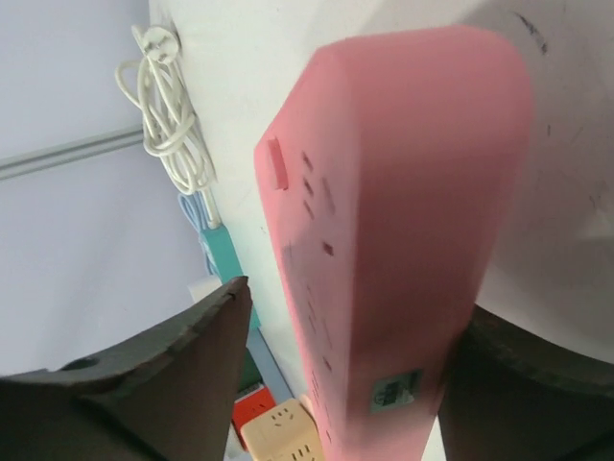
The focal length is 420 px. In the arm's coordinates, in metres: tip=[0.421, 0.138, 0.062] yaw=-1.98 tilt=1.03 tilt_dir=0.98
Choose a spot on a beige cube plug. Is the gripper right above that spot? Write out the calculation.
Beige cube plug: pixel (279, 436)
Going straight down, the gripper lands at: (435, 232)
Error right in the image: about -0.065 m
Error up in the image: about -0.254 m
Image right, in the arm's axes = (cos(yaw), sin(yaw)) = (cos(-1.98), sin(-1.98)) = (-0.398, -0.917)
Image up, in the arm's axes = (-sin(yaw), cos(yaw)) = (0.917, -0.398)
Move = error right * image right + error up * image up = -0.065 * (-0.398, -0.917) + (-0.254) * (0.917, -0.398) = (-0.207, 0.161) m
Goal = tip + move = (0.421, 0.138) + (-0.207, 0.161) = (0.214, 0.299) m
Distance to move = sqrt((-0.207)^2 + 0.161^2) = 0.262 m
Lined up (within 0.02 m)? 0.262 >= 0.02, so no
